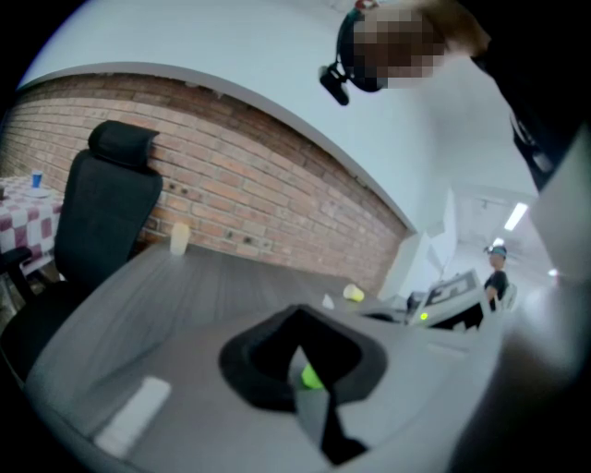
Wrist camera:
From the camera, how far is the spot at (x=376, y=287)?
The depth is 127.3 cm.
How far away from the viewer does the spot at (x=170, y=200) sit?
44.4 cm, roughly.
Quick one: how much further out is the spot at (x=399, y=295) than the spot at (x=272, y=174)?
Roughly 54.6 cm farther from the camera.
How far is the spot at (x=239, y=318) from me, looking through this camera?
The camera is 28.4 cm from the spot at (x=239, y=318).
What's the depth to the spot at (x=271, y=283)?
Close to 50.9 cm.
